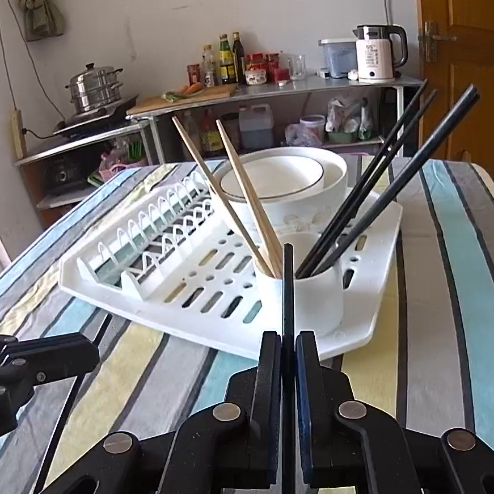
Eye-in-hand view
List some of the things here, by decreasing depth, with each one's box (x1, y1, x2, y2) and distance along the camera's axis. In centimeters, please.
1. glass sauce bottle: [219, 33, 237, 85]; 150.4 cm
2. wooden cutting board: [127, 85, 238, 116]; 128.3 cm
3. stainless steel pot: [66, 63, 123, 115]; 127.0 cm
4. electric kettle: [353, 25, 408, 83]; 116.1 cm
5. white bowl: [219, 155, 324, 201]; 42.4 cm
6. white dish rack: [59, 174, 402, 359]; 36.6 cm
7. white bowl: [213, 147, 348, 243]; 33.6 cm
8. wooden chopstick: [217, 119, 283, 278]; 28.2 cm
9. white utensil cup: [256, 232, 344, 335]; 25.3 cm

